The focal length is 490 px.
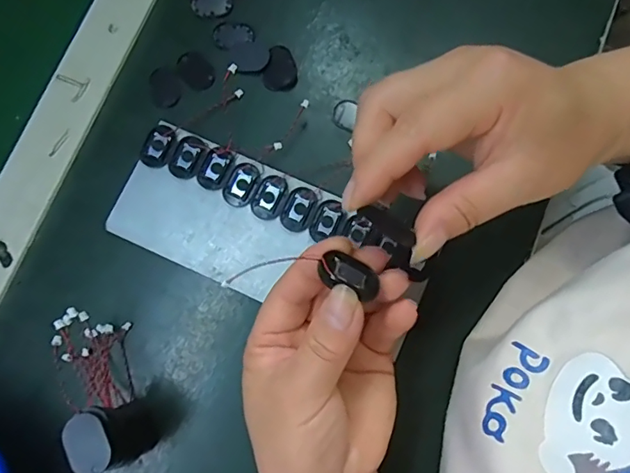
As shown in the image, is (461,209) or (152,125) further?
(152,125)

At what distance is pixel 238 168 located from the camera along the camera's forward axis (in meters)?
0.310

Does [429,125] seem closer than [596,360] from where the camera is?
Yes

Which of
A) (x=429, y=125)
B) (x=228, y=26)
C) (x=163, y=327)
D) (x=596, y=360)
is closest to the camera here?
(x=429, y=125)

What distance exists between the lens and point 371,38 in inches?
13.15

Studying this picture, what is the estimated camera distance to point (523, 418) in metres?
0.213

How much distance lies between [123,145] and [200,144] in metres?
0.053

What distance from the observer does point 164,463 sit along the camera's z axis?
0.939 ft

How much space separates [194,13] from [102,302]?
202 millimetres

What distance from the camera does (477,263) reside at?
0.307 m

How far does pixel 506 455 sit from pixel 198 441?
173 mm

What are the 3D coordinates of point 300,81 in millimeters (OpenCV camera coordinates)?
(-10, -104, 327)

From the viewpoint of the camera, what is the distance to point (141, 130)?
12.76 inches

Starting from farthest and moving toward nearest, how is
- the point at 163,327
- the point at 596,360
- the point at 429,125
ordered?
1. the point at 163,327
2. the point at 596,360
3. the point at 429,125

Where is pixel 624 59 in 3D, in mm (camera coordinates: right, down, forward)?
(145, -83, 228)

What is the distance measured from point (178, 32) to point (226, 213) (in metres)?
0.133

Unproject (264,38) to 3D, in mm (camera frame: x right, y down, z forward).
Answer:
(-34, -135, 333)

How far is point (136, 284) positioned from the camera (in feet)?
0.994

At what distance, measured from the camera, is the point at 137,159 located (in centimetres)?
31.5

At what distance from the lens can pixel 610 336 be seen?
0.703 feet

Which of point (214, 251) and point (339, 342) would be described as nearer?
point (339, 342)

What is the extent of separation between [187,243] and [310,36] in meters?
0.162

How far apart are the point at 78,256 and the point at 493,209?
24.7cm
